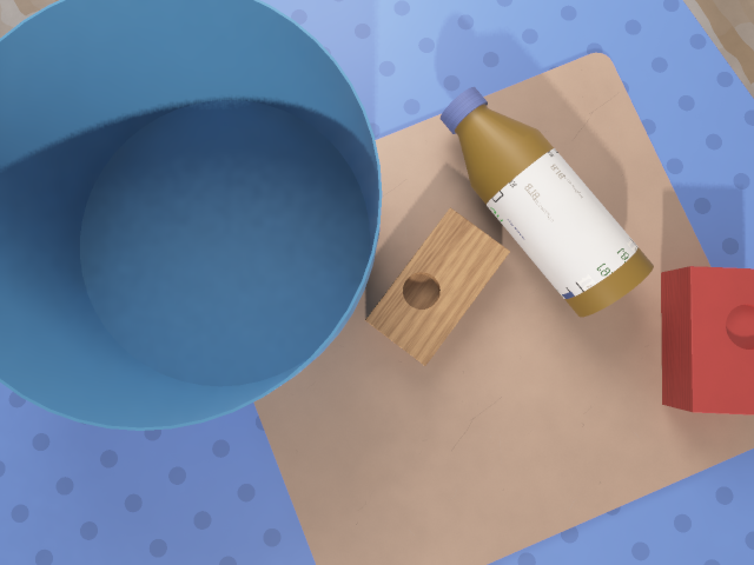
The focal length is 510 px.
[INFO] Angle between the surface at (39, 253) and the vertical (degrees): 4°
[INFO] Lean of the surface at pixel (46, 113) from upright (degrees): 3°
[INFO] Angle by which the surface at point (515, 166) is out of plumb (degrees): 72°
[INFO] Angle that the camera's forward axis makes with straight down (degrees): 6°
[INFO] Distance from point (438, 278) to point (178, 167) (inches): 8 inches
